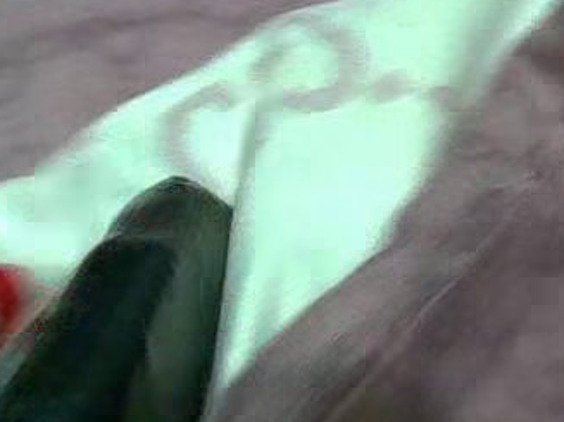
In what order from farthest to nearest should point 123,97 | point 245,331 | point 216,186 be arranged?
point 123,97
point 216,186
point 245,331

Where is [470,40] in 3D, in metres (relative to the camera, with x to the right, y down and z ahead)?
(0.033, -0.030, 0.122)

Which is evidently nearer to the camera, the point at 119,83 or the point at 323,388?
the point at 323,388

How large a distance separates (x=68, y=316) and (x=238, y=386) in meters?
0.022

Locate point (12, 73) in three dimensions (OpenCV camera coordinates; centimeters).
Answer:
(-4.9, -2.6, 13.6)

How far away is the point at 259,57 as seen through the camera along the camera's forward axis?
132mm

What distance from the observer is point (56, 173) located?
0.396 ft

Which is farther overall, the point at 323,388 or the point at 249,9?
the point at 249,9

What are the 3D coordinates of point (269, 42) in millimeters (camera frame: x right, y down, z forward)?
(-2, -32, 135)

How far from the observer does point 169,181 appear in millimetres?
105

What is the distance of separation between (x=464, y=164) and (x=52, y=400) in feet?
0.220

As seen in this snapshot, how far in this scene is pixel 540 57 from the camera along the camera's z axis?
115 mm

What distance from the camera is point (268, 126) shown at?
11.5cm

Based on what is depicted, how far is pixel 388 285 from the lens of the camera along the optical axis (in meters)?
0.091

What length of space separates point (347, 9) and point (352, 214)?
55 mm

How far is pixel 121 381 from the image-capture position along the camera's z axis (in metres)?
0.065

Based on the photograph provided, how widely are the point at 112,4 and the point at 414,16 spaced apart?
6.1cm

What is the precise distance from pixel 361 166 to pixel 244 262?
2.4cm

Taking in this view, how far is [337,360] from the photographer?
8.2 cm

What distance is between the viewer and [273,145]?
4.35 inches

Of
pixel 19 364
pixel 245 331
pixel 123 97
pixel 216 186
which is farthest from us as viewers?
pixel 123 97

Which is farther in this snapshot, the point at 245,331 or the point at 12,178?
the point at 12,178

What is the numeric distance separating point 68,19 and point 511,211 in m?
0.095
